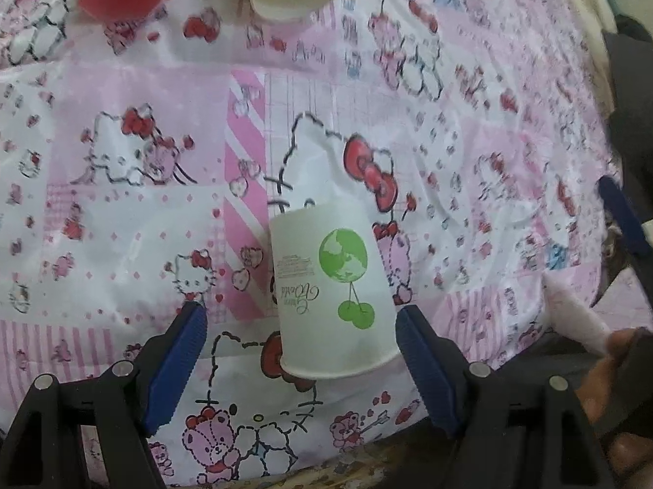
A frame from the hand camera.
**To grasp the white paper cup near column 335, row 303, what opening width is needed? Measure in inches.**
2.2 in

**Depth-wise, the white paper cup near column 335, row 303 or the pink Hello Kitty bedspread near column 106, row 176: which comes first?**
the white paper cup

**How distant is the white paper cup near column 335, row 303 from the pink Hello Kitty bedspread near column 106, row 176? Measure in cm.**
14.9 cm

